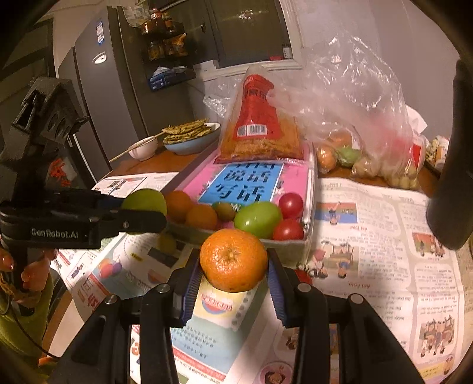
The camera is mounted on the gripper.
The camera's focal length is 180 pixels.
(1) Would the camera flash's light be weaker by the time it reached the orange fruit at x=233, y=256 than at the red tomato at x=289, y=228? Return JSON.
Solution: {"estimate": "no"}
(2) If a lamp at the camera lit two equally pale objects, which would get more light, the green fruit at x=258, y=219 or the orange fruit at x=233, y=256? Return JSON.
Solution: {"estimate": "the orange fruit"}
